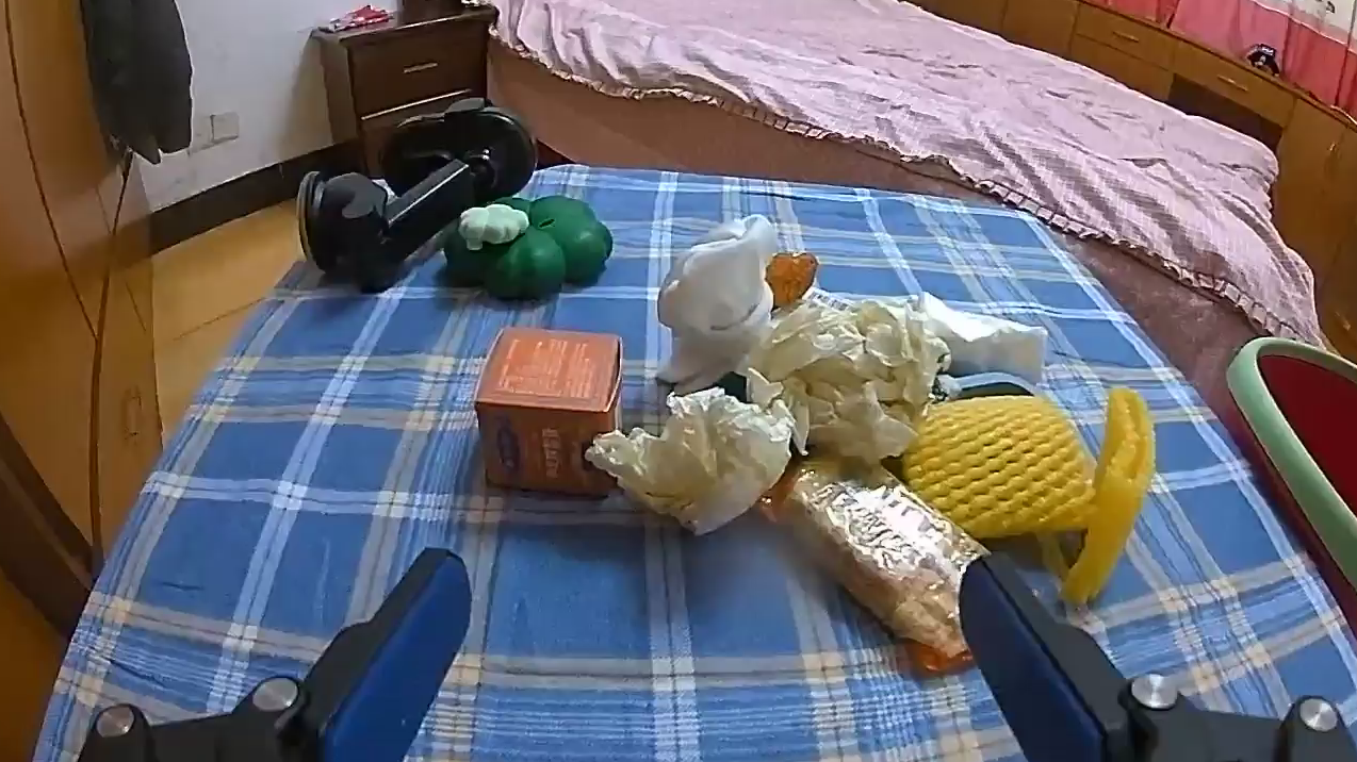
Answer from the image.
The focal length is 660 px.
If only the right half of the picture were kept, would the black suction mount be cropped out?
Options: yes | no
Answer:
yes
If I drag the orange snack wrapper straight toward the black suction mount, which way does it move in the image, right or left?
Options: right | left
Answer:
left
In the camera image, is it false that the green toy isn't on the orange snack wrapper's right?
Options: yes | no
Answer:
no
